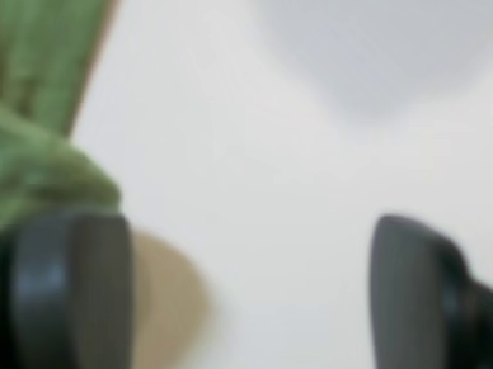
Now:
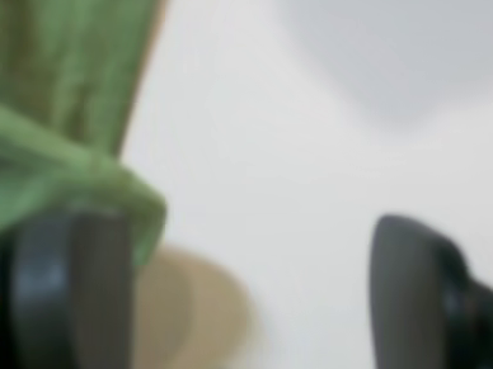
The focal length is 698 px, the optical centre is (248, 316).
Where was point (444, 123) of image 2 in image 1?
[426, 109]
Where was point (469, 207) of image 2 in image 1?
[451, 193]
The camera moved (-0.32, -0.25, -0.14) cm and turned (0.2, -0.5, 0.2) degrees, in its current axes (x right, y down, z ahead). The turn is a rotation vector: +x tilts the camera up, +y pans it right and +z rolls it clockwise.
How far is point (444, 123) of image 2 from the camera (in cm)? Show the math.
Match in image 1: (426, 109)
Lens distortion: small
Without the rotation = (426, 109) rotated by (-0.2, 0.5, -0.2) degrees = (432, 111)
Disparity in x = 432 - 444 = -12 px
Pixels from centre = 432 - 248 = 184 px
Depth = (focal length * move right - pixels from centre * move ahead) / disparity = (698 * (-0.32) - 184 * (-0.14)) / (-12) = (-223.36 - (-25.76)) / (-12) = -197.6 / (-12) = 16.5 cm
